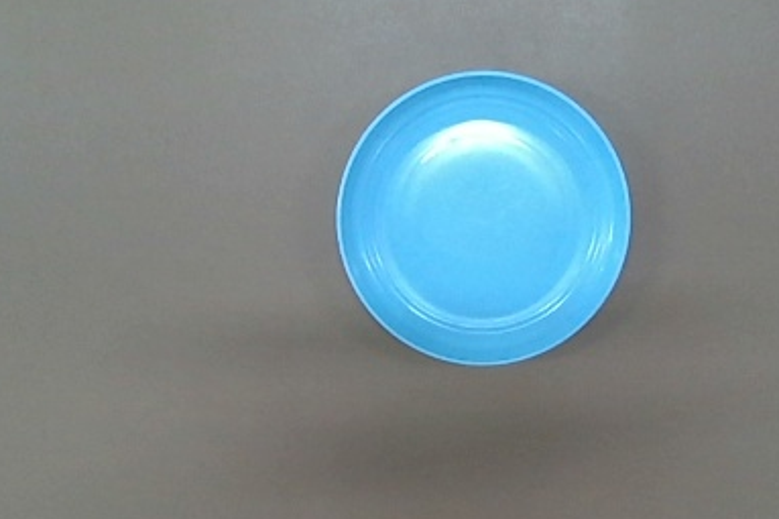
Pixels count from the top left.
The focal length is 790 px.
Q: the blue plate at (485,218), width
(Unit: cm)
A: Best guess: 19.6 centimetres.
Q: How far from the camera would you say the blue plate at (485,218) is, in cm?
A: About 54.7 centimetres.
